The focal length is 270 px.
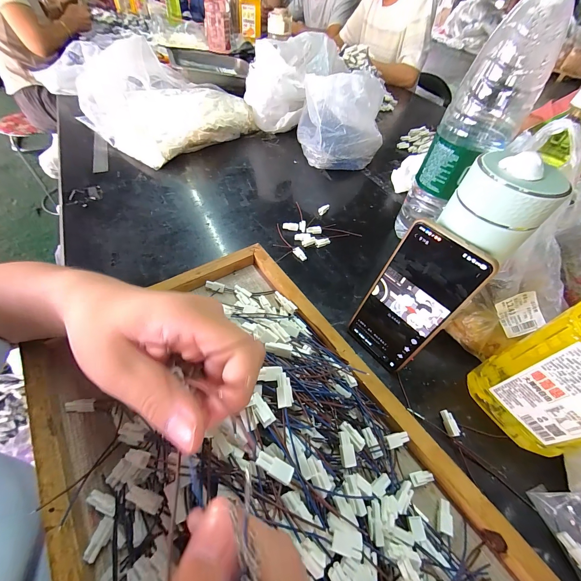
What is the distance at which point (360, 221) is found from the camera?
0.52 metres

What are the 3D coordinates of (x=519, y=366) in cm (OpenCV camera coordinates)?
(21.4, 7.1, 25.4)

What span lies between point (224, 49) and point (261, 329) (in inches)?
55.21

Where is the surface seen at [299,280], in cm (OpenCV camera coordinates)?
(1.4, -1.4, 40.9)

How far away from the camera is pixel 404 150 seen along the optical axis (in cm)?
74.2

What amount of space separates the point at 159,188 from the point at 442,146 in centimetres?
49.9

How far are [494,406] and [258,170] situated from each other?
64.7 cm

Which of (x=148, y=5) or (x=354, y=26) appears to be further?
(x=148, y=5)

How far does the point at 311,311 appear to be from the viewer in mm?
348

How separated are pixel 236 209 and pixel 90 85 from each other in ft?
2.20

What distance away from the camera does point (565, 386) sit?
0.739ft

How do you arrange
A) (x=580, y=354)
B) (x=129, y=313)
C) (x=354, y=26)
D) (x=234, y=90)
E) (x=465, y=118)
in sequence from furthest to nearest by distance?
(x=354, y=26)
(x=234, y=90)
(x=465, y=118)
(x=580, y=354)
(x=129, y=313)

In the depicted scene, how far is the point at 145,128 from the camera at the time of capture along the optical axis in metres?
0.61

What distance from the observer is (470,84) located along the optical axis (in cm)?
33.1

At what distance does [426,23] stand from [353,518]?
1.58 metres

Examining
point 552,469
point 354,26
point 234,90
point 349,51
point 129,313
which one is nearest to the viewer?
point 129,313

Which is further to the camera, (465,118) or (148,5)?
(148,5)

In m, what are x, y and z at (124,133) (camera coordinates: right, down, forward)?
(-0.382, -0.362, 0.626)

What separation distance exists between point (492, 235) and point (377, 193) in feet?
1.32

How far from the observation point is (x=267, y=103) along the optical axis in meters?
0.66

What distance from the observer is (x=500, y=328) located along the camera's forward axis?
324 millimetres

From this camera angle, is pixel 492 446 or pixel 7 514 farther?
pixel 492 446

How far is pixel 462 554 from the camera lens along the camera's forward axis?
8.71 inches
